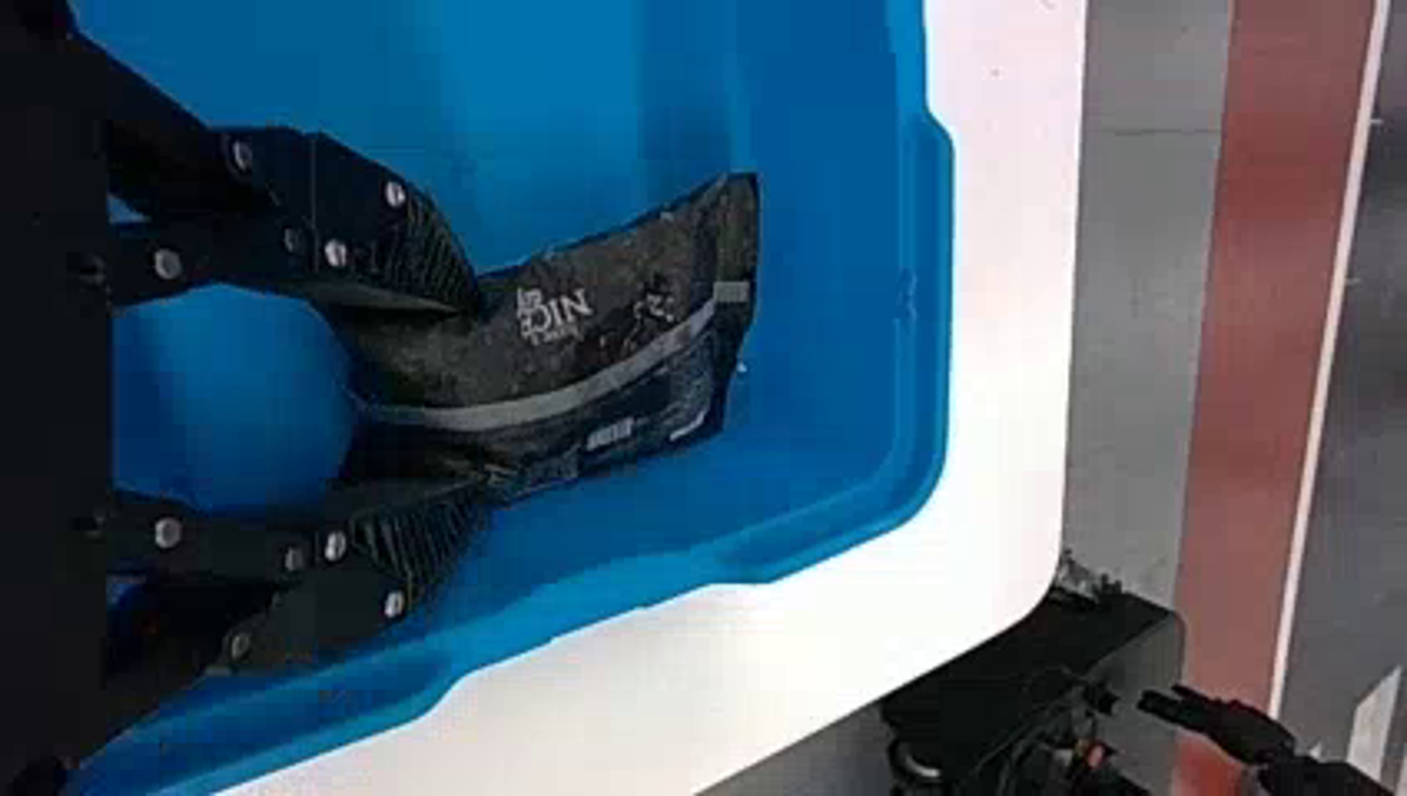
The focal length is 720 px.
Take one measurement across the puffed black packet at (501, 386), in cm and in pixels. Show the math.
Real span ≈ 13.4 cm
Edges: (355, 440), (753, 293)
Apparent span = √((753 - 355)² + (440 - 293)²) = 424 px
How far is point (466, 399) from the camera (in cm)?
19.5
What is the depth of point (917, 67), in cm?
21.1
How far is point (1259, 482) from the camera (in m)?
2.42
